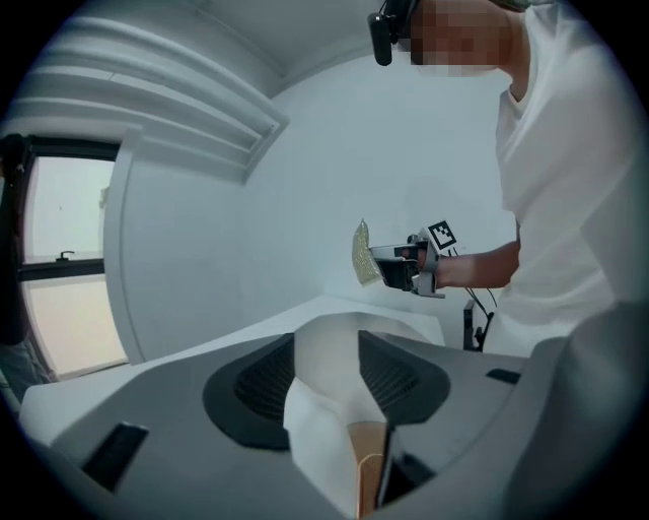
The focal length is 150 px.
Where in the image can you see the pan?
(328,327)

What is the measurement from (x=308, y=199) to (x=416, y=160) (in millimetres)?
620

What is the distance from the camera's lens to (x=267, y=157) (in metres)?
1.06

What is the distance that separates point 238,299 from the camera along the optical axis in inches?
51.25

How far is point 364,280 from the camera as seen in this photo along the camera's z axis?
28.6 centimetres

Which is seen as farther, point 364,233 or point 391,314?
point 391,314

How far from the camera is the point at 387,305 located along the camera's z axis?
69.6cm

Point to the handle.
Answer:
[365, 462]

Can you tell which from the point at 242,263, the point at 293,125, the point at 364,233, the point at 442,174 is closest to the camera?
the point at 364,233

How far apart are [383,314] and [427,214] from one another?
1.593 ft

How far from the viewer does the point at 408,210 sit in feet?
2.10

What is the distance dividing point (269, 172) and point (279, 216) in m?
0.40

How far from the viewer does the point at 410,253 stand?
0.906 feet

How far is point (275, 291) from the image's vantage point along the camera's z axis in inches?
41.91

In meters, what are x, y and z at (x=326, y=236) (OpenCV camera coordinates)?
(0.000, -0.128, 0.850)

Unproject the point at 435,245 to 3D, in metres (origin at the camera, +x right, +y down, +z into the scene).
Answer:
(0.206, -0.026, 0.252)

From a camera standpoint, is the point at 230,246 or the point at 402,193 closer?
the point at 402,193

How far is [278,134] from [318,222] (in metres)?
0.87

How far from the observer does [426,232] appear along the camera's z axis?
0.26m
